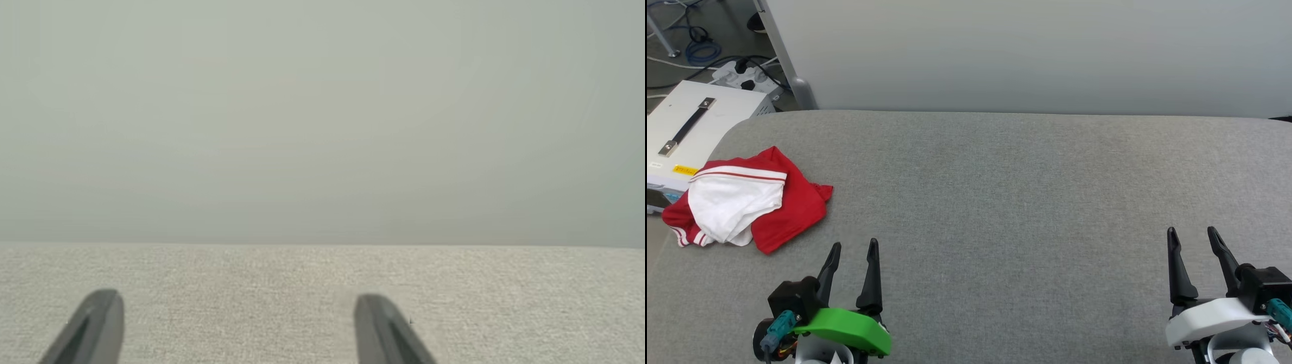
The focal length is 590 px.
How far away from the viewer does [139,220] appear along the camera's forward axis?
68.3 centimetres

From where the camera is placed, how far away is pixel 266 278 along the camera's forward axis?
40.8 cm

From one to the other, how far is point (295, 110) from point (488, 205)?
0.237 metres

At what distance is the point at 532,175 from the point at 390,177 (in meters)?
0.147

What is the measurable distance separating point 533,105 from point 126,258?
43.5 centimetres

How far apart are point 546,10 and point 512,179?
17.1 centimetres

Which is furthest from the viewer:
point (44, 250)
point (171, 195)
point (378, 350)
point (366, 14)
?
point (171, 195)

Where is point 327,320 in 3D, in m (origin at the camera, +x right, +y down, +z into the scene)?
(0.003, 0.084, 0.355)

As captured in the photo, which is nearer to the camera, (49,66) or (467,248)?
(467,248)

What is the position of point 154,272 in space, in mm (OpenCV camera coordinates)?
(-120, 64, 402)

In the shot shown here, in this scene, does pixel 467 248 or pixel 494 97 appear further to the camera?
pixel 494 97

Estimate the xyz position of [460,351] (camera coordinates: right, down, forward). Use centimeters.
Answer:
(7.7, 9.6, 33.7)

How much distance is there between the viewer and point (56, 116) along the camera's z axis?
0.630m

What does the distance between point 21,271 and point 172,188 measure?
28.1 cm

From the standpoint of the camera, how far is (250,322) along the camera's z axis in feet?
1.137

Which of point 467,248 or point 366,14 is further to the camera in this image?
point 366,14

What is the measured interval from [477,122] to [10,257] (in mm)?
471

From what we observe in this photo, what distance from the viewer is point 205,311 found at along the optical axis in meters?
0.357

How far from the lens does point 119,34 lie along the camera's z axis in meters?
0.597

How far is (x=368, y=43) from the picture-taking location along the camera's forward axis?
60.9 centimetres

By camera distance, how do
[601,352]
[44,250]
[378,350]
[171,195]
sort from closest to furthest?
[378,350] < [601,352] < [44,250] < [171,195]

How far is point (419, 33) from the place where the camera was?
1.992 ft

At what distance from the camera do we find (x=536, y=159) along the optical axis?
2.170 feet
